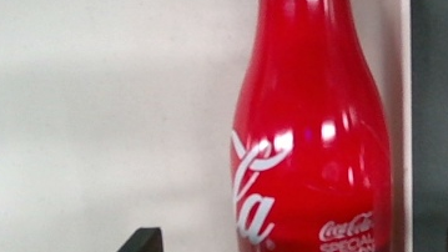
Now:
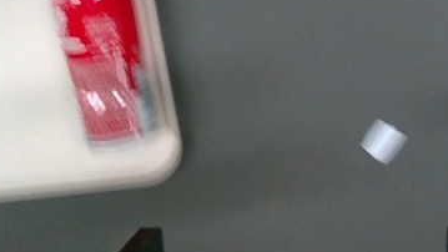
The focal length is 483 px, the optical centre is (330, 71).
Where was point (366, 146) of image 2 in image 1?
out of view
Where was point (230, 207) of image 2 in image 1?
out of view
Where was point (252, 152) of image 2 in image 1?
out of view
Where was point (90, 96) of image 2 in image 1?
out of view
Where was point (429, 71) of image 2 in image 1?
out of view
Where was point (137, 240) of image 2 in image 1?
on the gripper
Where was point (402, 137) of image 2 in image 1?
out of view
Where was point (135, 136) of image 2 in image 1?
out of view
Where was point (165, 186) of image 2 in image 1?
out of view
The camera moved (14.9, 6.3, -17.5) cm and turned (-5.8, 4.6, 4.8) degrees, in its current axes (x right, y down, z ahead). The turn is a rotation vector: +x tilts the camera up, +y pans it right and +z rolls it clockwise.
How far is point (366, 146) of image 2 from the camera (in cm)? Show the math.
Same point in image 1: out of view, so can't triangulate
Depth by eye ~ 39.9 cm
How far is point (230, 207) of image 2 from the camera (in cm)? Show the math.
Same point in image 1: out of view, so can't triangulate
Depth by eye ~ 40.4 cm
